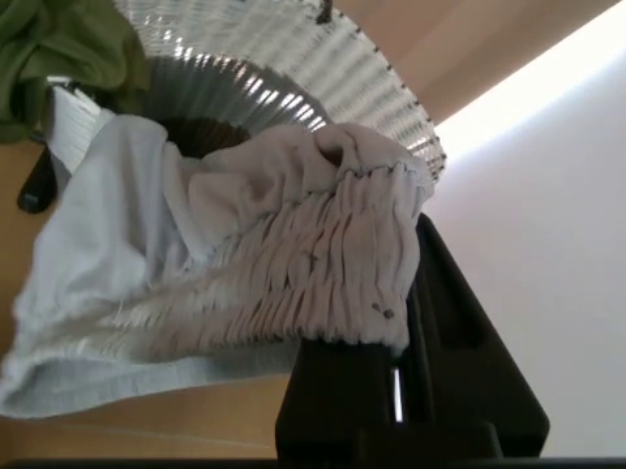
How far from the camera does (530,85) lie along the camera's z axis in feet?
3.009

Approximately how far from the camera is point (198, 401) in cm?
74.5

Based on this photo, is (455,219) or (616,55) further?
(455,219)

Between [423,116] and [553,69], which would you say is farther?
[553,69]

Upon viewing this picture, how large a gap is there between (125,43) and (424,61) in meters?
0.810

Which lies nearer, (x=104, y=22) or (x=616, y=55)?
(x=104, y=22)

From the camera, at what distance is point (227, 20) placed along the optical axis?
21.52 inches

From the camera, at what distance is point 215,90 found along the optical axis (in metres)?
0.694

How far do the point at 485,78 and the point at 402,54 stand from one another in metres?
0.220

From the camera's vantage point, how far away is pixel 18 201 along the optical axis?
2.284 feet

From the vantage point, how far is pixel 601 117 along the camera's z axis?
2.472 ft

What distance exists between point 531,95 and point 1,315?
1.073 m

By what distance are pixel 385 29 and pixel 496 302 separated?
64.6 centimetres

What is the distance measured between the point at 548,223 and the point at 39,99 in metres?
0.797

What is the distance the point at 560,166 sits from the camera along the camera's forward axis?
0.796 metres

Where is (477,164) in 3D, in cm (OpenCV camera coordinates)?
(40.2, -16.9, 98.4)

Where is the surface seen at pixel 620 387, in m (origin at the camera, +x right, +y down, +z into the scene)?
(0.460, 0.230, 0.578)

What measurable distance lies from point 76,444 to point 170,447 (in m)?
0.135

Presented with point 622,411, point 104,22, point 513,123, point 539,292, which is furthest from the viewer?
point 513,123

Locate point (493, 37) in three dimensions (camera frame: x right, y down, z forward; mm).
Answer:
(410, -449, 910)

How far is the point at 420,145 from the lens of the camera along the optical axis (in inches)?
25.55

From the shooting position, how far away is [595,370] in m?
0.614

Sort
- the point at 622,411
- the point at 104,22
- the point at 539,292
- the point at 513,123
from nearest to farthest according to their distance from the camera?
1. the point at 104,22
2. the point at 622,411
3. the point at 539,292
4. the point at 513,123
